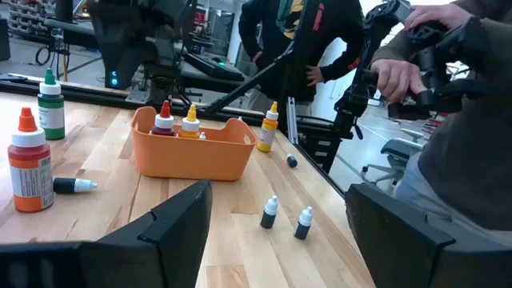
| fingertip-to-red bottle located at <29, 149> distance | 31.4cm |
| gripper advance needed to reach the orange tray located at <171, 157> | 28.8cm |
| sideways move to the orange tray | 15.1cm to the left |
